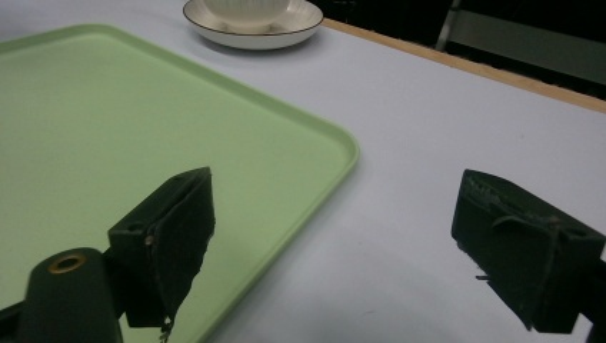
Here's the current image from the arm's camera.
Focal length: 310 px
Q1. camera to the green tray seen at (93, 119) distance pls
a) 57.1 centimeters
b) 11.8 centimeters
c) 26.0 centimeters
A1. c)

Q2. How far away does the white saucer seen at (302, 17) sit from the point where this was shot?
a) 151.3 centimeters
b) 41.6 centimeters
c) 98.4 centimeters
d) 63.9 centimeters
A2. b)

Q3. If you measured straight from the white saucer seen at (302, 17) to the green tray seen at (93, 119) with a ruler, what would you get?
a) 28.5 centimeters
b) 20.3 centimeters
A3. a)

